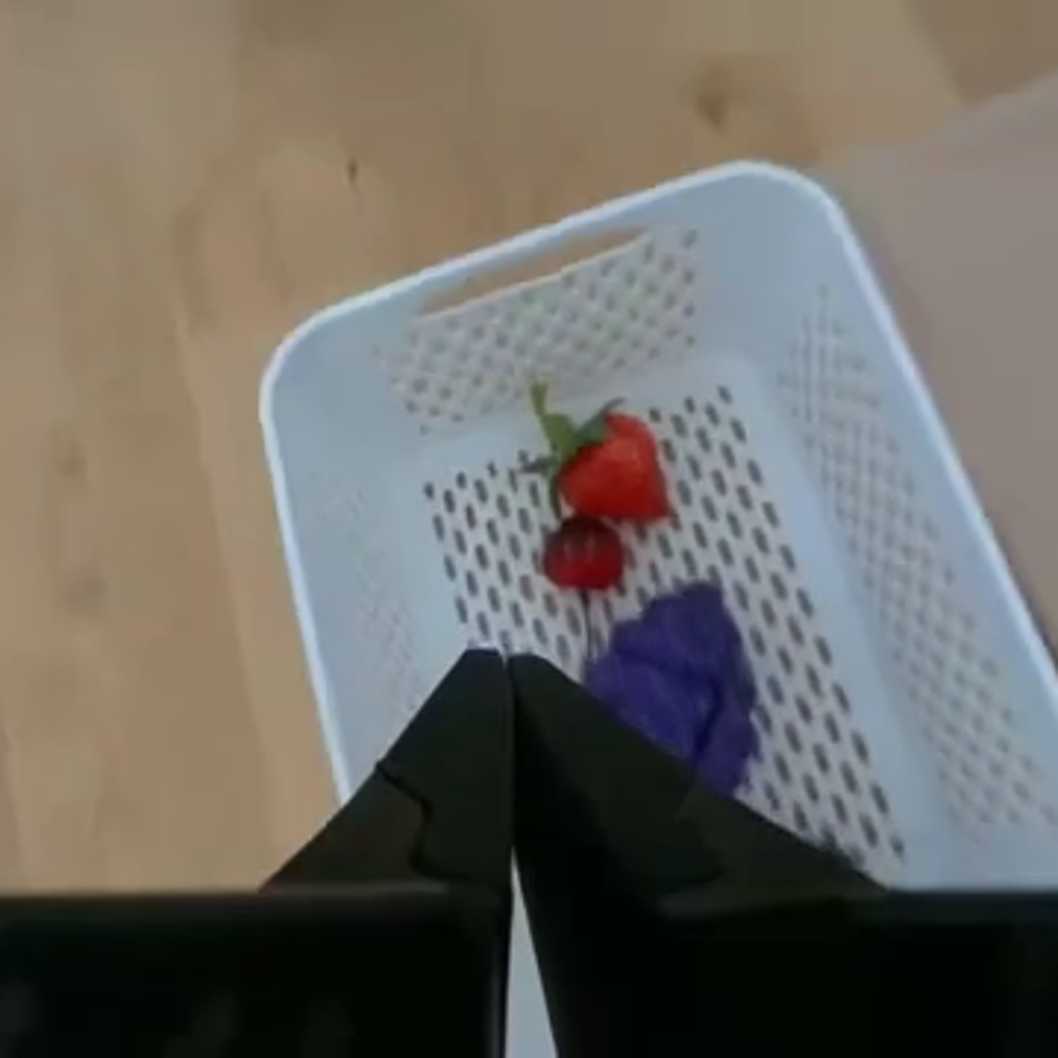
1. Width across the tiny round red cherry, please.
23 mm
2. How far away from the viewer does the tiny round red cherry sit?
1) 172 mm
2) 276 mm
2) 276 mm
